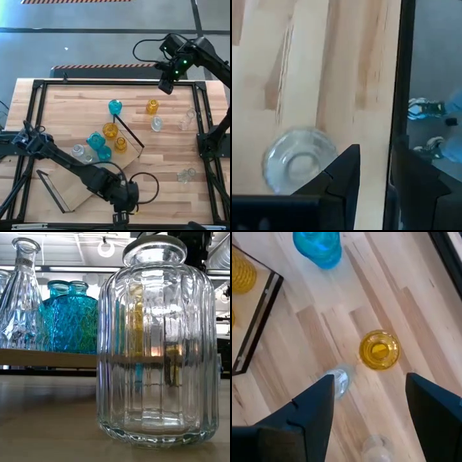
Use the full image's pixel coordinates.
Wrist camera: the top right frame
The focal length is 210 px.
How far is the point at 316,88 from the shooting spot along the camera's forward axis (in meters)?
0.25

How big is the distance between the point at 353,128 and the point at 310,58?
0.316 ft

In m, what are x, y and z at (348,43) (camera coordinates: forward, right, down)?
(0.257, 0.002, -0.087)

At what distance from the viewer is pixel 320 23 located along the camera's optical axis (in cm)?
25.0

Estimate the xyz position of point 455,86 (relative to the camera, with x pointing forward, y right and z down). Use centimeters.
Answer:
(127.7, 67.8, -17.7)

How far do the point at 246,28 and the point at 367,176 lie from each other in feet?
0.70

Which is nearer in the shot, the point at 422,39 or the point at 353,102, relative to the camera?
the point at 353,102

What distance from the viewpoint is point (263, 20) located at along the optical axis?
23.5cm

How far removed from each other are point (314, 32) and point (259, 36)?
60 millimetres

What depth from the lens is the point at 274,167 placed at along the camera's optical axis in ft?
0.76

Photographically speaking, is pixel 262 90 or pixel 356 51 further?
pixel 356 51

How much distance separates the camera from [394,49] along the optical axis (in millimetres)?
272

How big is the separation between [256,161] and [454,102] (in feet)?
3.26

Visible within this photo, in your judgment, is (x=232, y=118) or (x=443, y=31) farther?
(x=443, y=31)

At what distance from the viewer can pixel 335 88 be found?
0.25 m

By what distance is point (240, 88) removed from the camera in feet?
0.74

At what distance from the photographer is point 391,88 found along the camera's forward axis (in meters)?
0.27

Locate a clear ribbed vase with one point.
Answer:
(299, 160)
